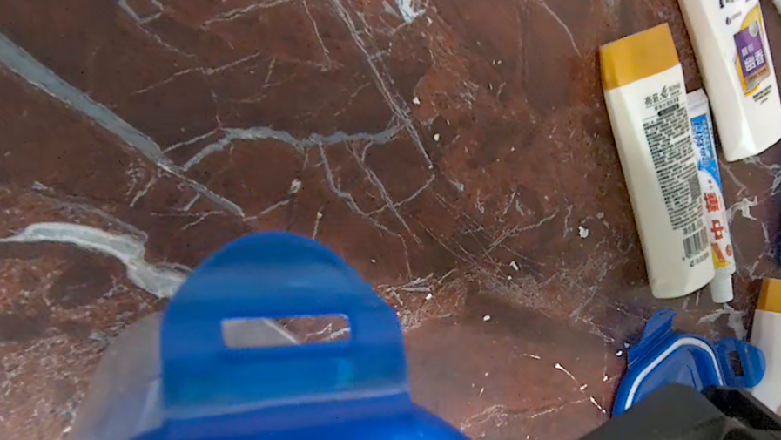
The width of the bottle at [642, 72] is 4 cm.
